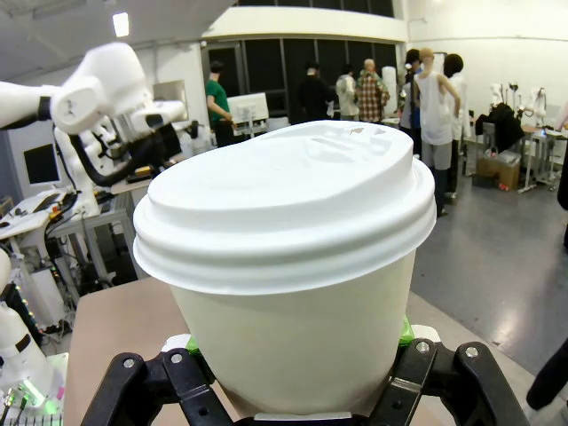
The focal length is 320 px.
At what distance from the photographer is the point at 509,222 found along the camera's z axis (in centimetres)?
282.0

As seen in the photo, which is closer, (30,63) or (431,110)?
(431,110)

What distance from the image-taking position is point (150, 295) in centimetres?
79.3

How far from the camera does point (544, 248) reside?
2.241m

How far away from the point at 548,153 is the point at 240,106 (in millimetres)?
4782

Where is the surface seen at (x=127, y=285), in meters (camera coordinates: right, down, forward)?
(-0.450, 0.187, 0.843)

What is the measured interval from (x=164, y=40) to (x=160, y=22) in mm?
1402

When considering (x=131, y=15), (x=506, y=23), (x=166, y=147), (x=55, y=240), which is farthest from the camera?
(x=506, y=23)

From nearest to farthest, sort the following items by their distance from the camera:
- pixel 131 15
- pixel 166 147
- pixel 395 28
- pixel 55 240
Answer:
pixel 166 147 → pixel 55 240 → pixel 131 15 → pixel 395 28

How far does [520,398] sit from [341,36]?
7.255m

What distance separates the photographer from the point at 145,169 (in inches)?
79.78

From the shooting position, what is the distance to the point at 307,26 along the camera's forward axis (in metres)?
5.960

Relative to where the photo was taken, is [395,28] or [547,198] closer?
[547,198]

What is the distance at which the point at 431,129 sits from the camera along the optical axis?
283.6 cm

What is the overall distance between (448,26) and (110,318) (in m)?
7.921

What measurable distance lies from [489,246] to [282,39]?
5.669 m

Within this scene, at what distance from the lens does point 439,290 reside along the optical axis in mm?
2044

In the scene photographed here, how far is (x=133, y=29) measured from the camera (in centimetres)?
389.1

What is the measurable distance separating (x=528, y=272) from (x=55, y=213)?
3559 millimetres

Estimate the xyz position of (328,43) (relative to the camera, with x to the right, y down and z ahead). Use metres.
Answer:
(0.995, -3.904, 6.399)

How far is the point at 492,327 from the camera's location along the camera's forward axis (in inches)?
63.08

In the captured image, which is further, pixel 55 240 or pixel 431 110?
pixel 431 110

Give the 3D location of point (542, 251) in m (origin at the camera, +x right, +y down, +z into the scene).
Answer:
(2.312, 0.281, 2.216)
